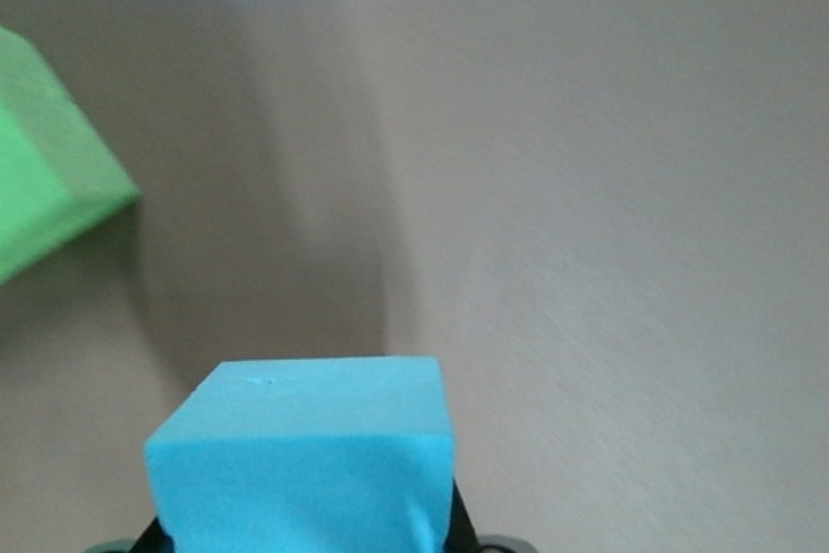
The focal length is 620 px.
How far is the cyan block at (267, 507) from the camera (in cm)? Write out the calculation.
Physical size ≈ 5.6 cm
Opposite edges: (157, 507), (449, 507)
Apparent size = 449 - 157 = 292 px
Depth = focal length · physical size / apparent size = 620 · 5.6 / 292 = 11.9 cm
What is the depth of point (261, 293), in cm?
20.8
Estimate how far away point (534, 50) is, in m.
0.19
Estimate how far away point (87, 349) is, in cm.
21.5
